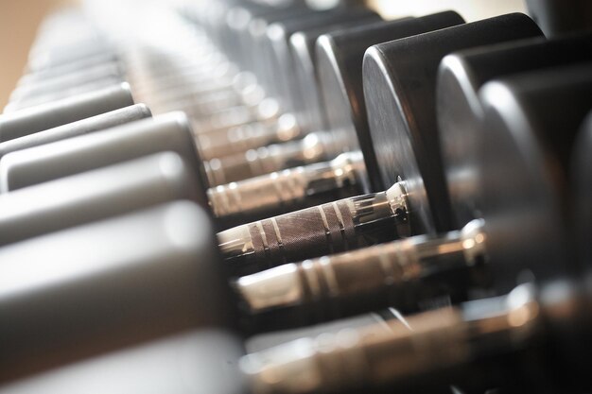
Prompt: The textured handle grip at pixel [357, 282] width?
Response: 3.1cm

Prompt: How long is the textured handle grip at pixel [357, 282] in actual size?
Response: 12.0cm

